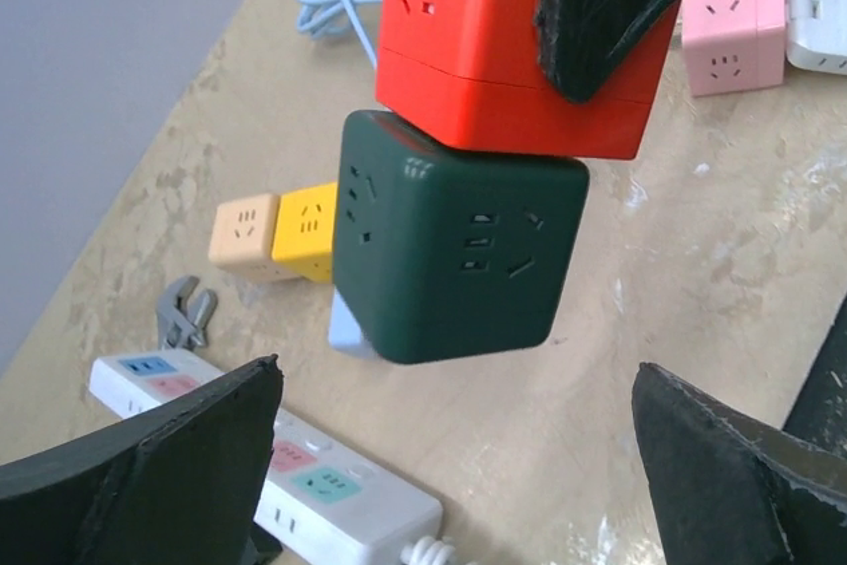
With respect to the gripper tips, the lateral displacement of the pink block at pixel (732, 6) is 15.8 cm to the right.
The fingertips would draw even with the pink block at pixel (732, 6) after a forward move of 27.4 cm.
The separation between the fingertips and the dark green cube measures 3.9 cm.
